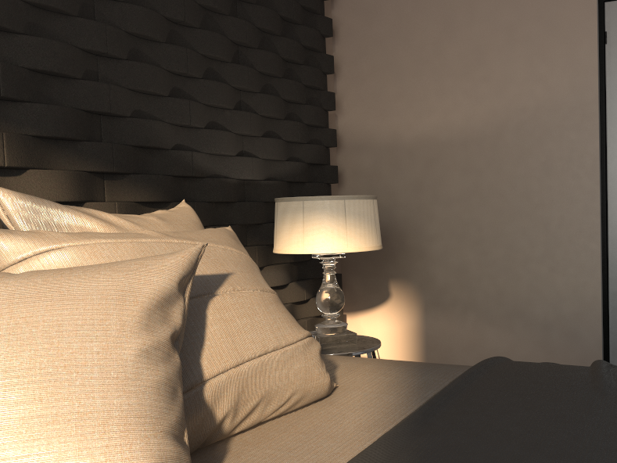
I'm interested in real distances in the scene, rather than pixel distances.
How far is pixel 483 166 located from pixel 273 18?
1281mm

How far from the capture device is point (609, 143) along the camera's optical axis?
10.7 ft

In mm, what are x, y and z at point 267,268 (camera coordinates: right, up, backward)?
(-188, -173, -3256)

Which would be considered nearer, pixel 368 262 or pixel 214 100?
pixel 214 100

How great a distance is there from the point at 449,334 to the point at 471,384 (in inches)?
87.6

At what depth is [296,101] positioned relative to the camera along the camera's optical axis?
11.5ft

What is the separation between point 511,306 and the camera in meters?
3.50

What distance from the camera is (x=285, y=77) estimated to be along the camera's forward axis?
11.3ft

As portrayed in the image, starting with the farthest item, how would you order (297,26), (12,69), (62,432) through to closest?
(297,26) > (12,69) > (62,432)

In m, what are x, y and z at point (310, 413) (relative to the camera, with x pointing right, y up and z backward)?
(0.00, -0.38, -1.45)

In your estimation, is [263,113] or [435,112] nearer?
[263,113]

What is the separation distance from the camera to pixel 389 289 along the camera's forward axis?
387 cm

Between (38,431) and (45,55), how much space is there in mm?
1598

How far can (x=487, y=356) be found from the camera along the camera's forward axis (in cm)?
358

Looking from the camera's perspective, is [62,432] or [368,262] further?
[368,262]

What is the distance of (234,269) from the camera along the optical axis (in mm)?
1469

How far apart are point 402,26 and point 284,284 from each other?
1568 mm

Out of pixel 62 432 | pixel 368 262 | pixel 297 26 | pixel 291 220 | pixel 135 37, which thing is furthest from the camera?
pixel 368 262

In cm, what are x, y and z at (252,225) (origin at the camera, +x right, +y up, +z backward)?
(-25, 3, -320)

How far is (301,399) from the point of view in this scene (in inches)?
57.2

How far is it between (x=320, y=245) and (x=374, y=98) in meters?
1.43

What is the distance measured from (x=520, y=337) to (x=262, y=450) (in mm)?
2532

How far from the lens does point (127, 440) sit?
3.13ft
